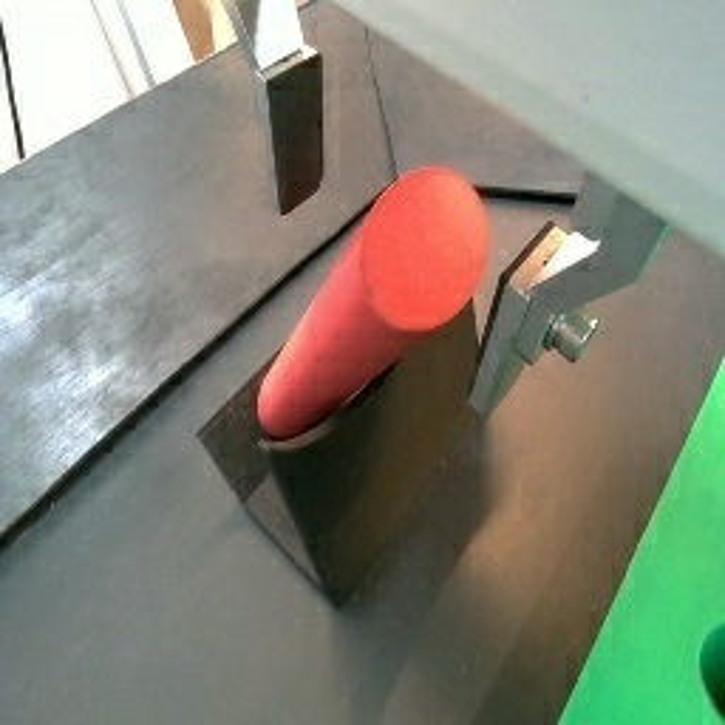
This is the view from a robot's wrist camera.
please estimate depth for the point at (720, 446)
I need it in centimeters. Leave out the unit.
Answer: 13.0
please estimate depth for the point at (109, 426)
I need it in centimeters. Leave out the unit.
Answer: 33.2
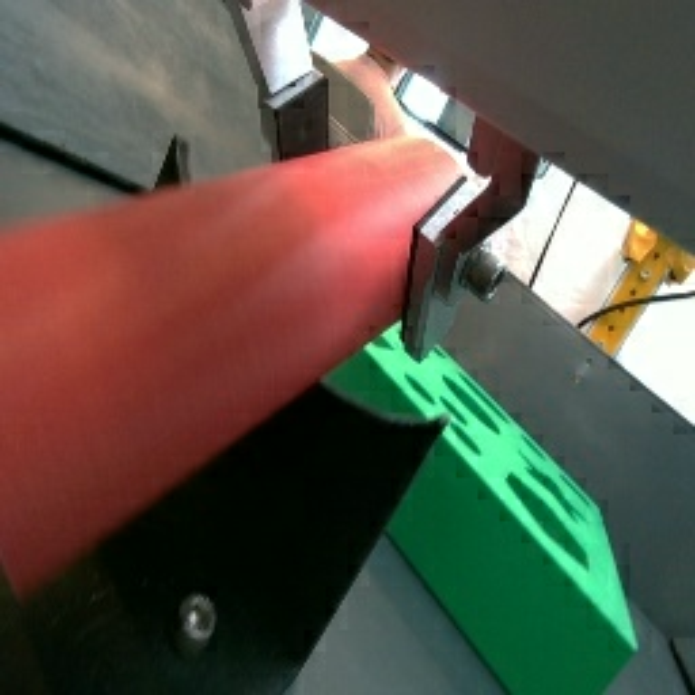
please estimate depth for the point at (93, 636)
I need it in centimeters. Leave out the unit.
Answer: 9.2
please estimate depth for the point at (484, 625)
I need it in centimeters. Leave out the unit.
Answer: 19.2
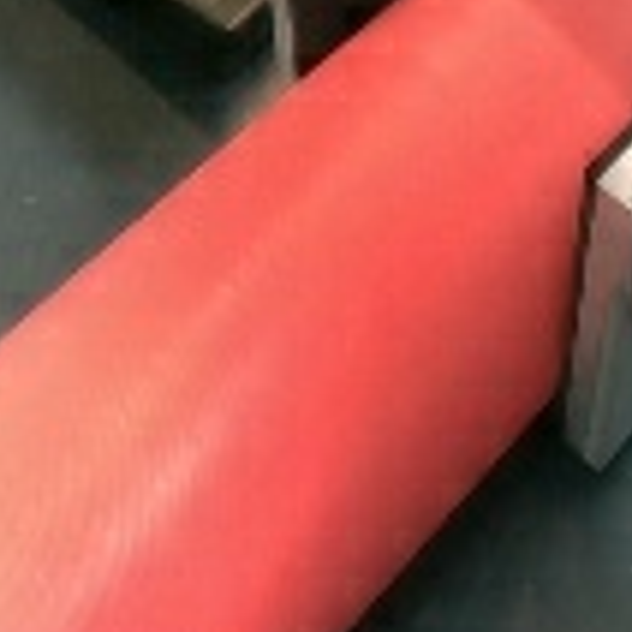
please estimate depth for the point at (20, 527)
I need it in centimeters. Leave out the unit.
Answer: 10.6
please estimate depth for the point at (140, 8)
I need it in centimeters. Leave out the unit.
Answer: 19.9
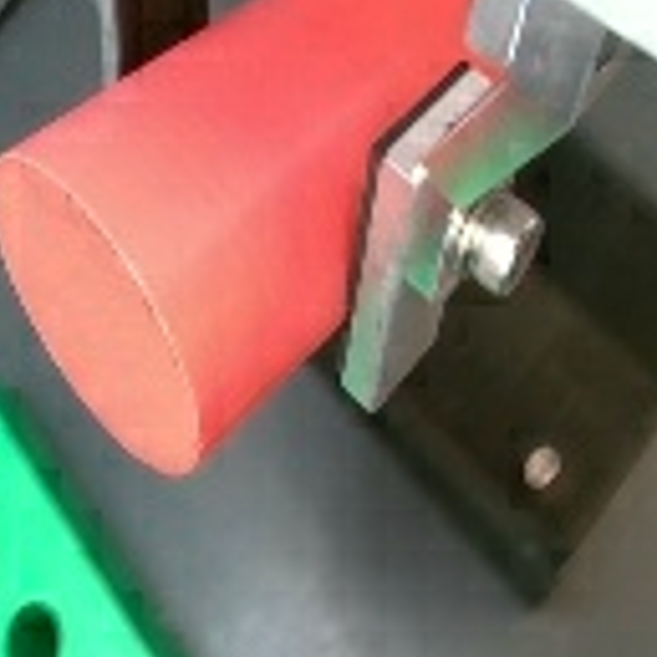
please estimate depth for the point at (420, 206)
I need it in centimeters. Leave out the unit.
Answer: 11.4
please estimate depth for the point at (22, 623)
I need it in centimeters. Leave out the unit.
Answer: 27.1
